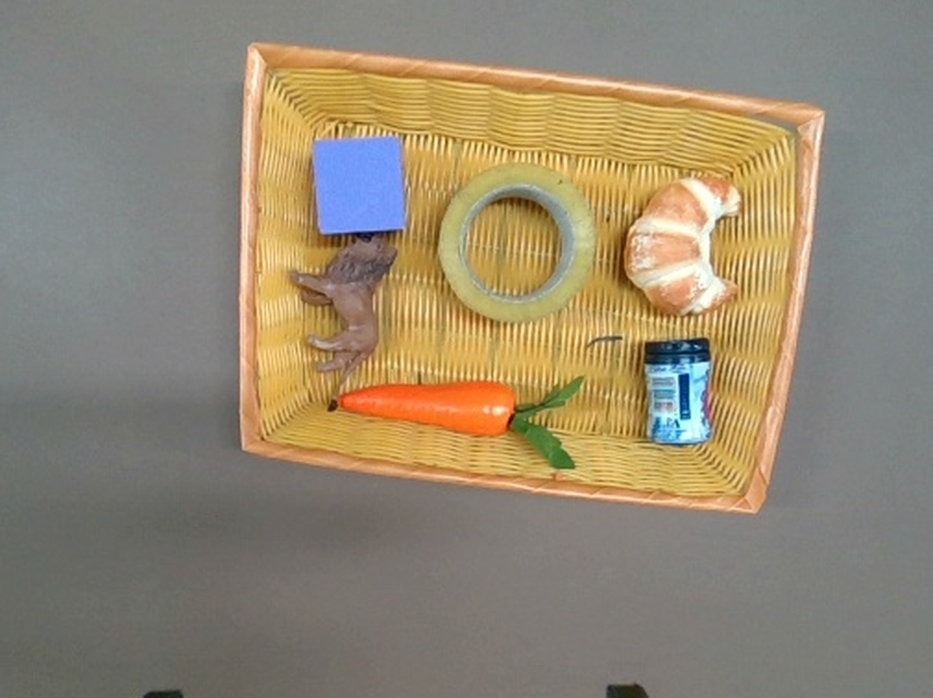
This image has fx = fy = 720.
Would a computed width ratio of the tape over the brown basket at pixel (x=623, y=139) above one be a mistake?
yes
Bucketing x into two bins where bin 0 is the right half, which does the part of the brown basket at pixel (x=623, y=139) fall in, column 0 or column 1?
column 0
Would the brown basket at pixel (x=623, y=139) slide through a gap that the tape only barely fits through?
no
